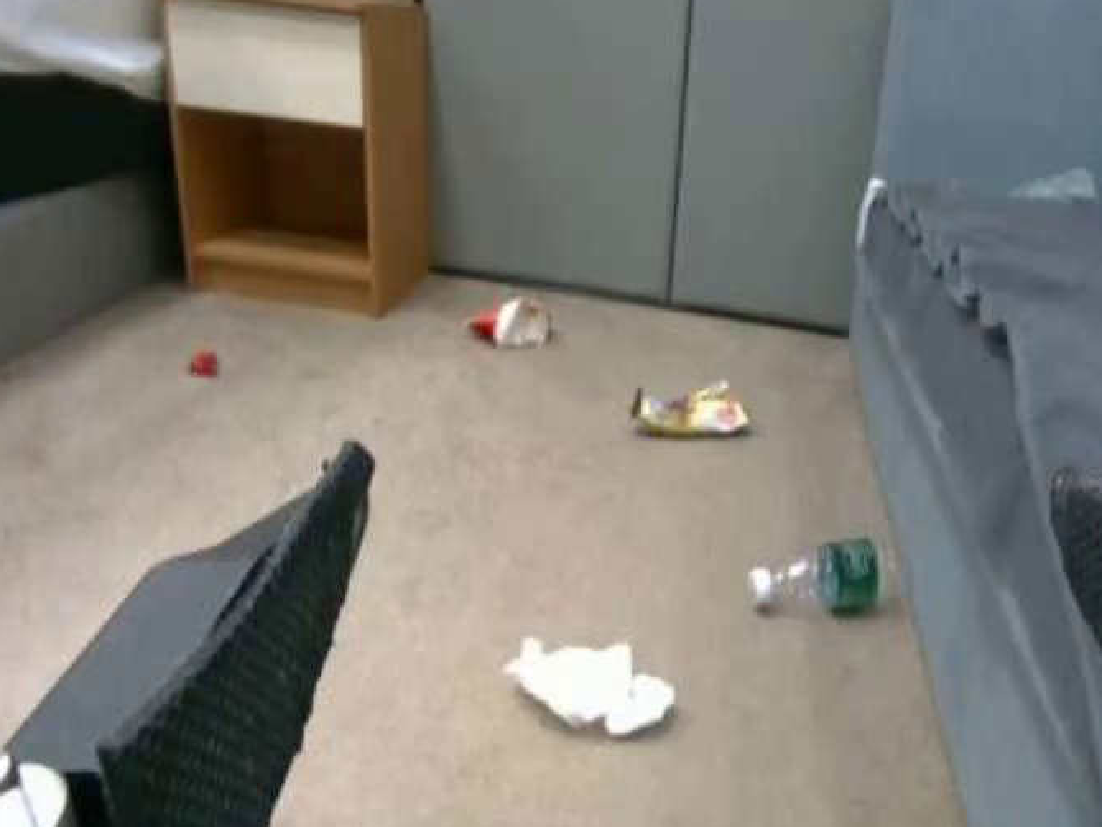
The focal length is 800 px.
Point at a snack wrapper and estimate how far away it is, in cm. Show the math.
Pixel: (689, 410)
Edges: (631, 417), (744, 408)
Size in the image = √((744 − 631)² + (417 − 408)²) = 113 px
Real size ≈ 18.3 cm
Distance from the camera = focal length × real size ÷ size in the image = 800 × 18.3 ÷ 113 = 129.6 cm
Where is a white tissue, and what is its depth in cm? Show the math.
Pixel: (591, 686)
Edges: (516, 684), (675, 693)
Size in the image = √((675 − 516)² + (693 − 684)²) = 159 px
Real size ≈ 14.8 cm
Distance from the camera = focal length × real size ÷ size in the image = 800 × 14.8 ÷ 159 = 74.5 cm
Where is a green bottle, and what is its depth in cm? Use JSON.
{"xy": [823, 574], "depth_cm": 89.1}
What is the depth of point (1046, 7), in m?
1.339
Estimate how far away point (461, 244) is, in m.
1.783
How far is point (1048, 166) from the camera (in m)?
1.397
